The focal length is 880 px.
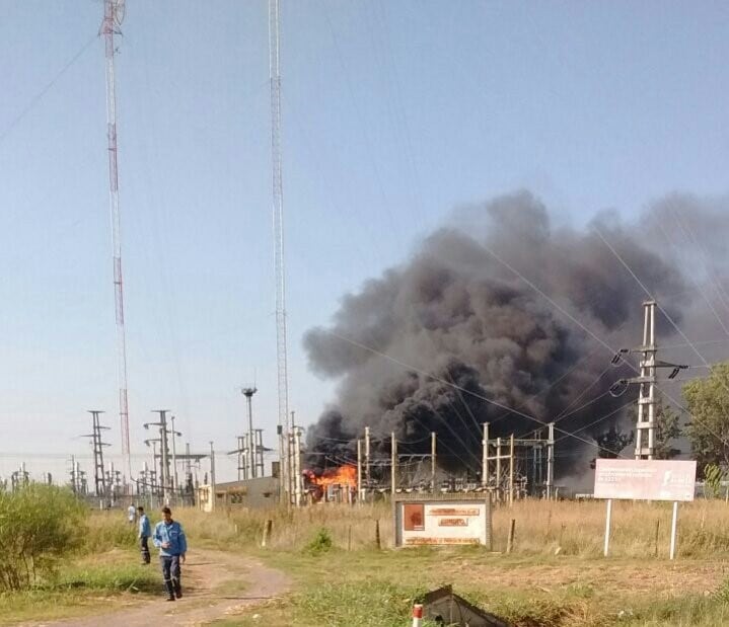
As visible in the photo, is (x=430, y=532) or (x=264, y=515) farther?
(x=264, y=515)

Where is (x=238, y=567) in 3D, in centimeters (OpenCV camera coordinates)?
(-377, 763, 2639)

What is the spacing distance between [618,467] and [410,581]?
31.8 feet

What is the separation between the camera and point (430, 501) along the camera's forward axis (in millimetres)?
29297

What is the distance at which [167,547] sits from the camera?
1798 cm

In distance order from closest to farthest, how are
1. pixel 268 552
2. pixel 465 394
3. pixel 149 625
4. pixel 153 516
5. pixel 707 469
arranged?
pixel 149 625 < pixel 268 552 < pixel 707 469 < pixel 153 516 < pixel 465 394

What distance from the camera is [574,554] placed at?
27328 mm

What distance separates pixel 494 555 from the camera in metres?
27.1

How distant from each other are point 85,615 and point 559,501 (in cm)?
3205

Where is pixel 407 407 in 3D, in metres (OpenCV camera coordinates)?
(3.68, 8.15, 76.12)

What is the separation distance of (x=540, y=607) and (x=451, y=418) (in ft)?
194

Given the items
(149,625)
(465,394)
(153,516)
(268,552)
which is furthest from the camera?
(465,394)

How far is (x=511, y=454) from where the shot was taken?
2203 inches

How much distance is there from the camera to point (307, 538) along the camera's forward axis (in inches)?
1272

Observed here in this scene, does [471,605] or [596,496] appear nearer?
[471,605]

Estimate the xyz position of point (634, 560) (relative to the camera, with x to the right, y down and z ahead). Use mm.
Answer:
(7798, 7153, 25453)

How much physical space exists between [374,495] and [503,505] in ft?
69.9

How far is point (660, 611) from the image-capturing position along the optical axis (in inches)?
666

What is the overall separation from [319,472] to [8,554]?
60683 millimetres

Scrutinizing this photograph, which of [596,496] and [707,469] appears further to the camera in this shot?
[707,469]

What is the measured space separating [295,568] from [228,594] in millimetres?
5715

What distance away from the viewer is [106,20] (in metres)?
40.7

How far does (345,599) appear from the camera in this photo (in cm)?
1642
